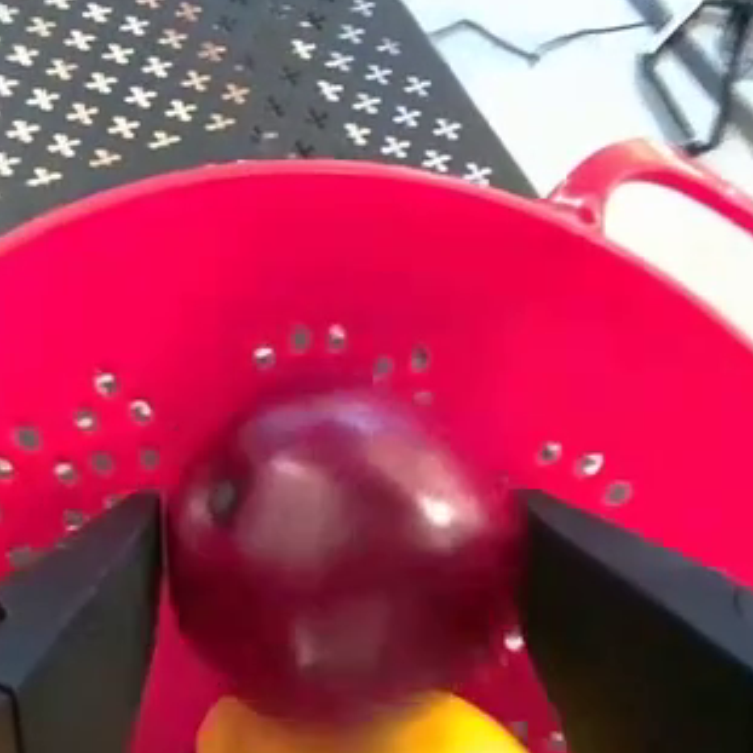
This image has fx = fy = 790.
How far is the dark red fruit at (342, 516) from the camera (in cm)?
10.4
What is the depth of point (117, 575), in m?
0.081
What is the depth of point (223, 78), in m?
0.216
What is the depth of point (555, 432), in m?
0.135
